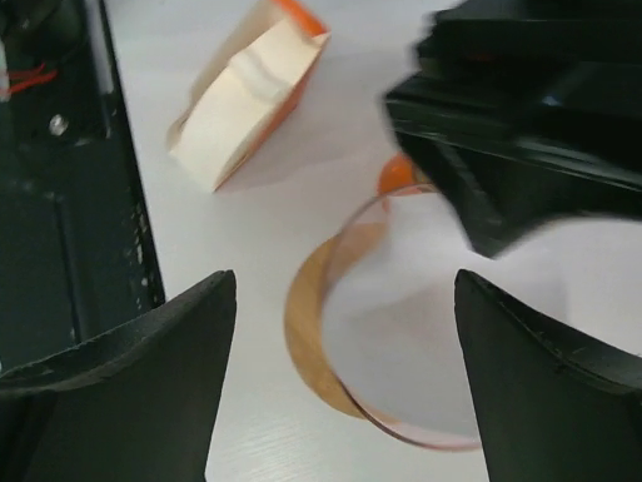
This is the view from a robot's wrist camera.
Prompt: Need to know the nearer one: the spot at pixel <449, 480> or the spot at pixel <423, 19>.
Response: spot at pixel <449, 480>

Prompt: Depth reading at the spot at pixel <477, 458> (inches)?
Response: 17.4

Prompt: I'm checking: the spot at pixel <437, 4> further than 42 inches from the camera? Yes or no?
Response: no

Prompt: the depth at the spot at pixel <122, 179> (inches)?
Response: 17.1

